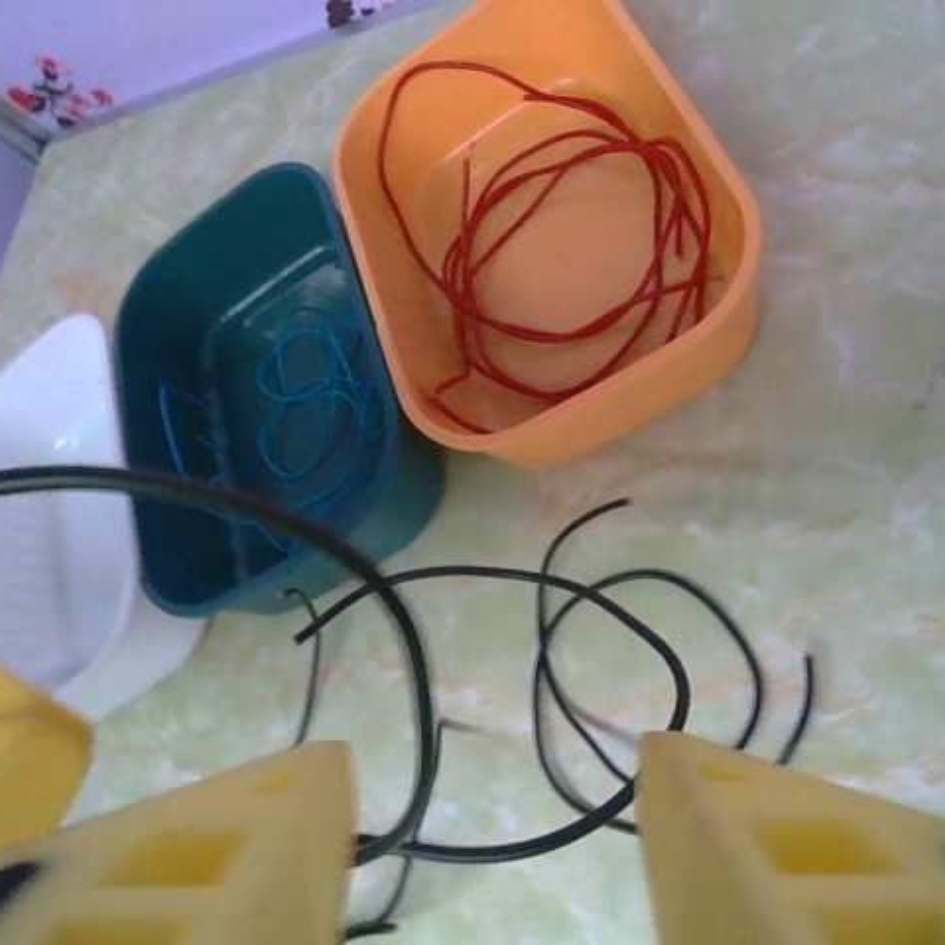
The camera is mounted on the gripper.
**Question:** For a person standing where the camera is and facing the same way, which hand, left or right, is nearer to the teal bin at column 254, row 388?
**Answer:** Left.

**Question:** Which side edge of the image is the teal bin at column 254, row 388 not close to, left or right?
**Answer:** Right.

